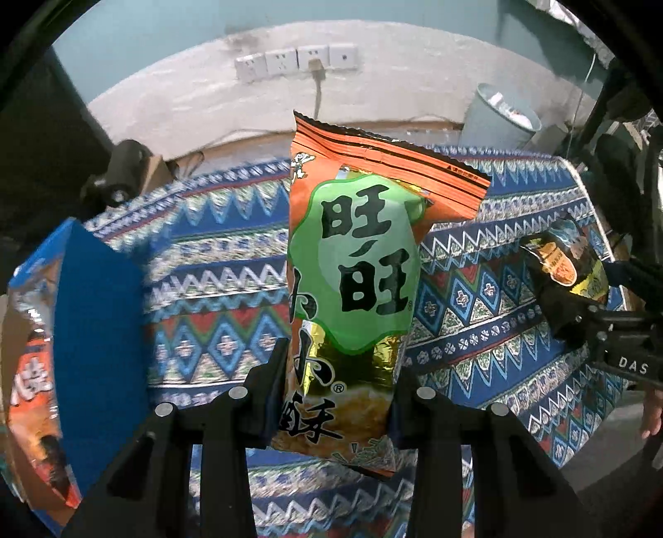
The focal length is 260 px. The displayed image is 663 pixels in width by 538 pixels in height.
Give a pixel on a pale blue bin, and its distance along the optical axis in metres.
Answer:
(497, 120), 0.490 metres

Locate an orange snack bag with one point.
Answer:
(37, 397)

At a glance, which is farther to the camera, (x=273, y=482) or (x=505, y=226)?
(x=505, y=226)

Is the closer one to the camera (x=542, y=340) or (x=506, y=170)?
(x=542, y=340)

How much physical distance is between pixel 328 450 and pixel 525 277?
0.275 meters

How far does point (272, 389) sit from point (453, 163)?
0.109 meters

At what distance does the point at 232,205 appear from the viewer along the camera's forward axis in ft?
0.742

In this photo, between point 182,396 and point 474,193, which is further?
point 182,396

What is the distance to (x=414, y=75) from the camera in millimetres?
569

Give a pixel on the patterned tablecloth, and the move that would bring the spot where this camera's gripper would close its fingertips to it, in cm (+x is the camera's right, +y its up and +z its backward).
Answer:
[215,265], offset (-10.0, 4.7, -7.5)

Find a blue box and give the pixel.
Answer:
[95,331]

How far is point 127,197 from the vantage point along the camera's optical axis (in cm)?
54.3

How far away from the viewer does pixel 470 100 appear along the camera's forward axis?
64.3 cm

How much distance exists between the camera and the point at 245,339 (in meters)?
0.191

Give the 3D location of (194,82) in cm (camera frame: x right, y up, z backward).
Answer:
(-38.3, 55.4, -47.9)

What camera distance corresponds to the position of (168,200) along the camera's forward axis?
235mm

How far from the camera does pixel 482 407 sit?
0.181 meters

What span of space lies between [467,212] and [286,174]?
0.192 m

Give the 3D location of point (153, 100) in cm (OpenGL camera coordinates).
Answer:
(-52.3, 53.0, -47.4)

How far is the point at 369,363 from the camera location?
0.250ft

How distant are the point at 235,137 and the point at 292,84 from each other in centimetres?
26.9
